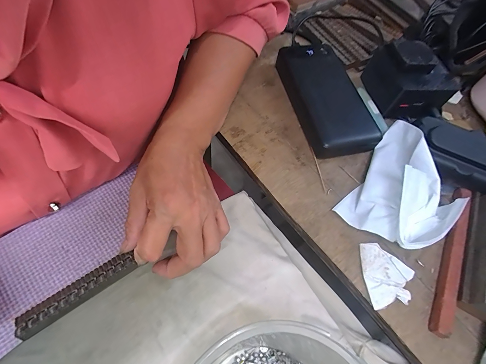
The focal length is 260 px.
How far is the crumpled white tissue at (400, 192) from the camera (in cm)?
25.3
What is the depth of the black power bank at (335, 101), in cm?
30.9
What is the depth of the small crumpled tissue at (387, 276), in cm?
23.0
